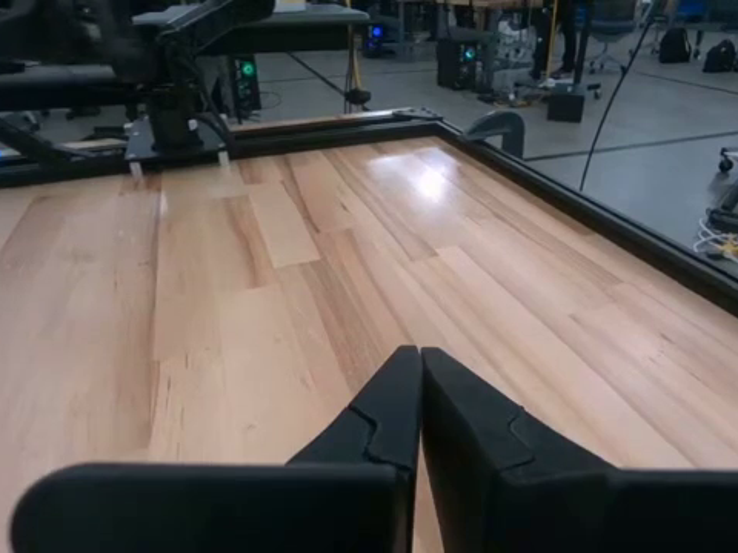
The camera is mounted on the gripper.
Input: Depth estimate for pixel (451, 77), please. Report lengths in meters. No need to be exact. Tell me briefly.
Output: Roughly 4.3 meters from the viewpoint.
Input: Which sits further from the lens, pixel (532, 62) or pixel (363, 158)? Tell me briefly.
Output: Pixel (532, 62), it's more distant.
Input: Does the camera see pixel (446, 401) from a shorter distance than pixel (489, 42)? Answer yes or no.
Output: Yes
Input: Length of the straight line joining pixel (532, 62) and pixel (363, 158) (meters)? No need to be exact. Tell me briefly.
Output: Approximately 4.0 meters.
